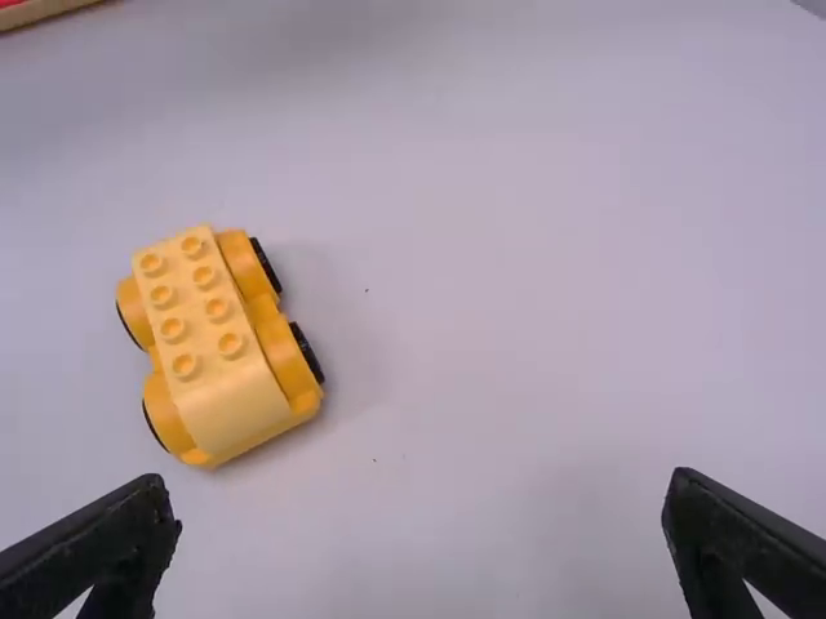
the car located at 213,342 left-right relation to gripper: Left
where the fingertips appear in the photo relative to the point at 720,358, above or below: Below
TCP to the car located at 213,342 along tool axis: 81 millimeters
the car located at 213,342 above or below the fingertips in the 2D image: Above
